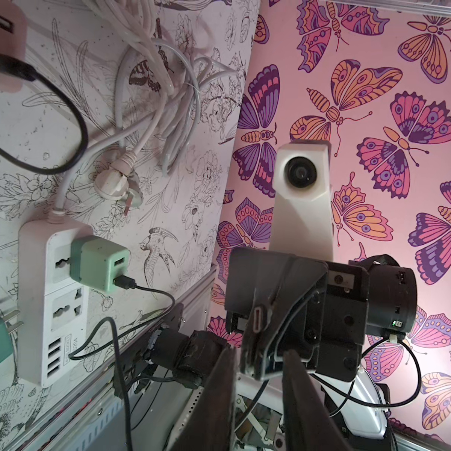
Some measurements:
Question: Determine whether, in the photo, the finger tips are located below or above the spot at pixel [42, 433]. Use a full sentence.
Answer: The finger tips appear above the spot at pixel [42, 433] in the photo.

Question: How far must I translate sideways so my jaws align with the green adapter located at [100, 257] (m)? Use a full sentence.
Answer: Lining my fingers up with the green adapter located at [100, 257] takes a sideways move of 0.151 m left.

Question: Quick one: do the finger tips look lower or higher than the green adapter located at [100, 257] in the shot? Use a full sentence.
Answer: The finger tips are lower in the shot.

